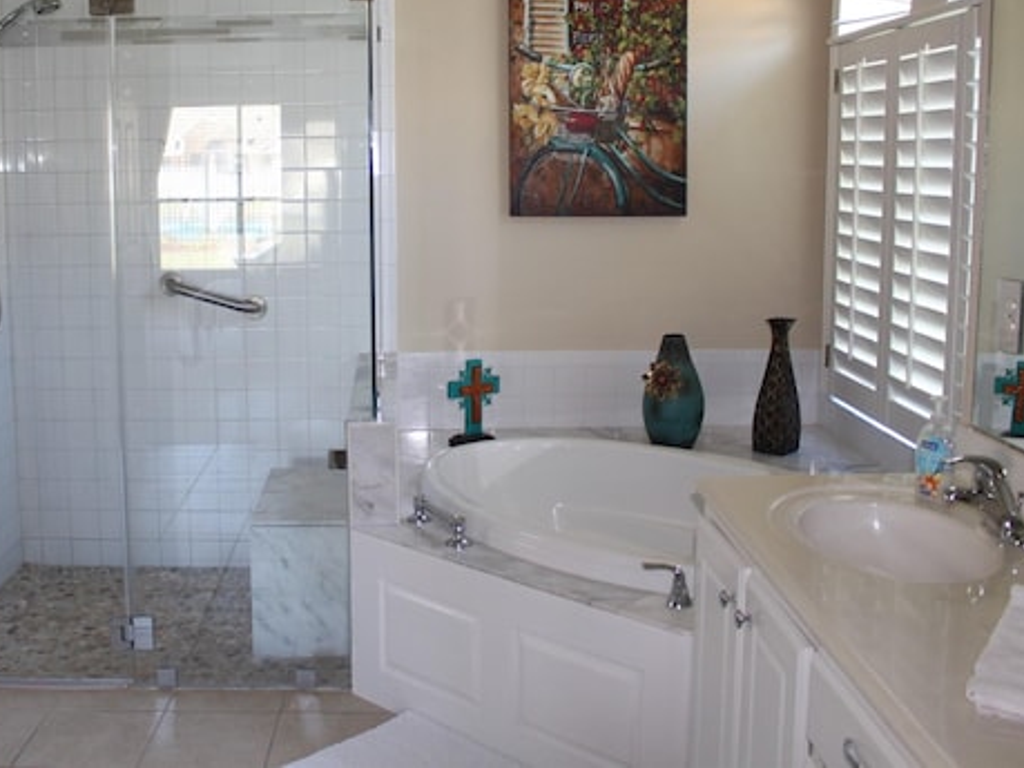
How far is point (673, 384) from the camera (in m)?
3.475
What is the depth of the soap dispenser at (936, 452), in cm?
208.8
